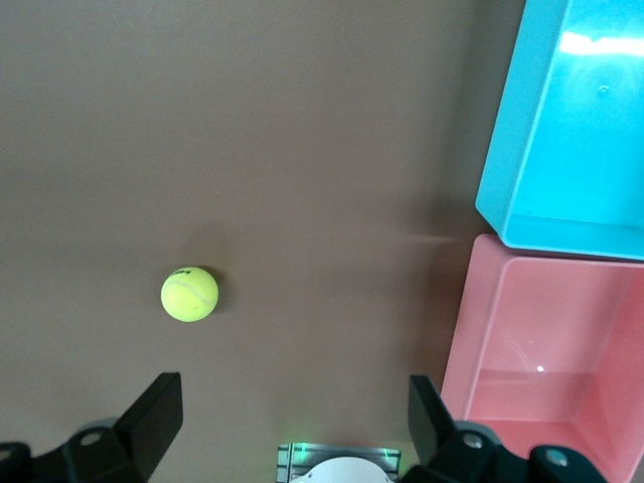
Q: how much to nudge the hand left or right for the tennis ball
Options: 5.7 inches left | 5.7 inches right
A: 5.7 inches left
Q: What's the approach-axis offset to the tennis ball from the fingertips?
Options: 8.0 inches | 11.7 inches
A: 11.7 inches
